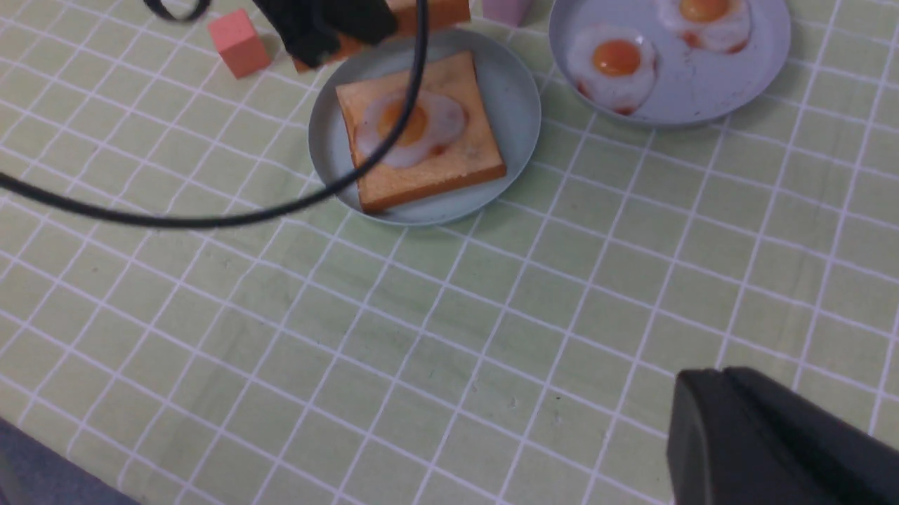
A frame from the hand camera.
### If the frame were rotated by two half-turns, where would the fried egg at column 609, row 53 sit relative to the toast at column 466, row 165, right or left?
right

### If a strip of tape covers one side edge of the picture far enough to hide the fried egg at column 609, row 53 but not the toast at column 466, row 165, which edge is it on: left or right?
right

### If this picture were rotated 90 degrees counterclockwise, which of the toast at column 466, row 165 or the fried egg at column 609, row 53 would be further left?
the fried egg

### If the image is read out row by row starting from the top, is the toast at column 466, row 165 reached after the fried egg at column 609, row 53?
yes

